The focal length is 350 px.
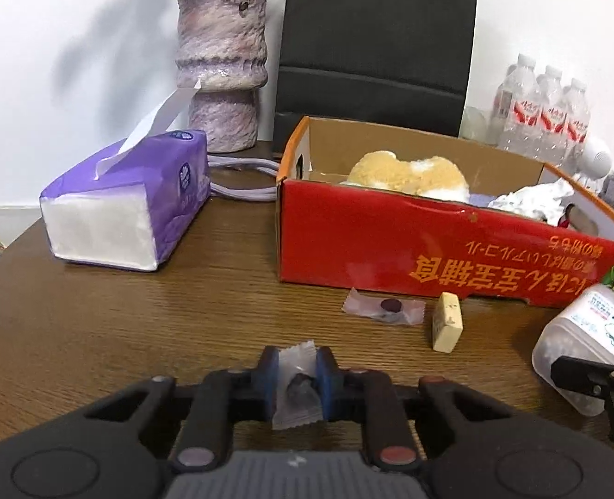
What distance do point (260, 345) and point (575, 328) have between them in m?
0.183

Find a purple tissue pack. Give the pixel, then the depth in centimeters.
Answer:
(130, 211), 20.2 centimeters

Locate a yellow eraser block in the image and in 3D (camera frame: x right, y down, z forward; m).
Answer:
[447,329], at (0.078, 0.043, 0.176)

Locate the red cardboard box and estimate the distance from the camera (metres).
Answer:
[440, 252], 0.205 metres

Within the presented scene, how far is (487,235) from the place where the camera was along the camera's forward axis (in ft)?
0.638

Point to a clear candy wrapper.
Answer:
[299, 391]

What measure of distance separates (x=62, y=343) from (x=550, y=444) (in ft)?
0.755

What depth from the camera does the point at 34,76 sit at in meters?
0.497

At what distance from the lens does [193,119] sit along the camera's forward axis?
0.465m

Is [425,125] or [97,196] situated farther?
[425,125]

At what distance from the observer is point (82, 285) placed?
0.688 feet

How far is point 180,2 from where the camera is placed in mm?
364

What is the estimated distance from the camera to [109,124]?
1.850ft

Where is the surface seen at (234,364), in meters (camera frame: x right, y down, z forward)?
(-0.038, 0.059, 0.170)

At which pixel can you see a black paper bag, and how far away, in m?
(375, 49), 0.394 m

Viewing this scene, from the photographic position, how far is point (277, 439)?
0.441ft

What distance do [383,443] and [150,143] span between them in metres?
0.258

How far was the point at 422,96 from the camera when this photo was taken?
1.363 feet

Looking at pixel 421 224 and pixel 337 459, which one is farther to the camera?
pixel 421 224

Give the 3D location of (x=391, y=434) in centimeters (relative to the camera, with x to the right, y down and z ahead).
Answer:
(1.8, 3.9, 6.5)

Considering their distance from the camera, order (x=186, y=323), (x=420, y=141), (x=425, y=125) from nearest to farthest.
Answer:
(x=186, y=323) → (x=420, y=141) → (x=425, y=125)

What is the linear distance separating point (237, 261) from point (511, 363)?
200 millimetres

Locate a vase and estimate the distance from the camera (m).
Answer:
(220, 72), 0.404 m
